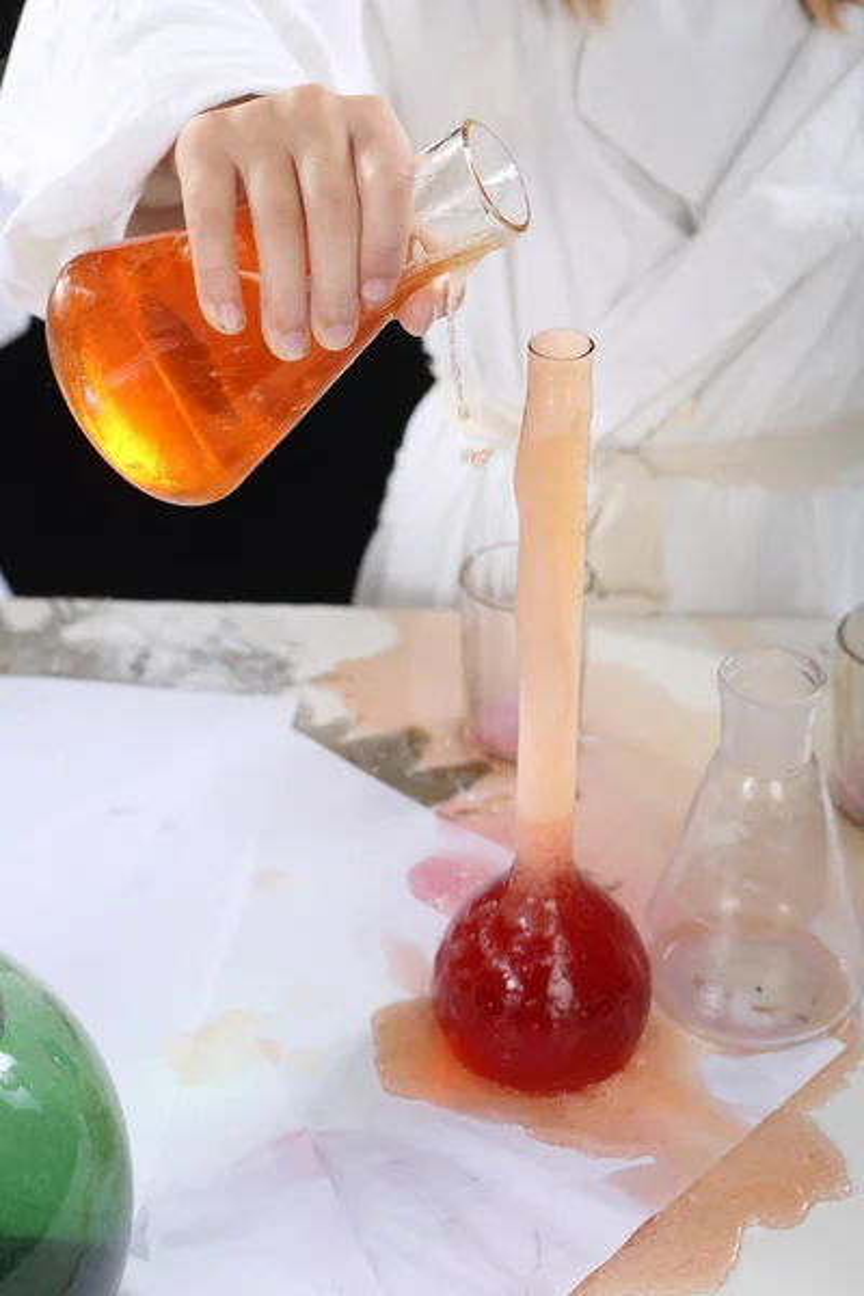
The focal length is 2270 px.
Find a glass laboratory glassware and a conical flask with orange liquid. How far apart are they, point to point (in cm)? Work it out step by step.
Glass laboratory glassware: pixel (543, 912), depth ≈ 81.5 cm
Conical flask with orange liquid: pixel (238, 381), depth ≈ 75.8 cm
Offset in the image plane ≈ 21.2 cm
Depth offset = 81.5 − 75.8 = 5.7 cm
Distance = √(offset in the image plane² + depth offset²) = √(21.2² + 5.7²) = 22.0 cm
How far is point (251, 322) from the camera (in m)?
0.754
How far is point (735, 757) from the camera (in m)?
0.836
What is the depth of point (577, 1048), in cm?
80.7
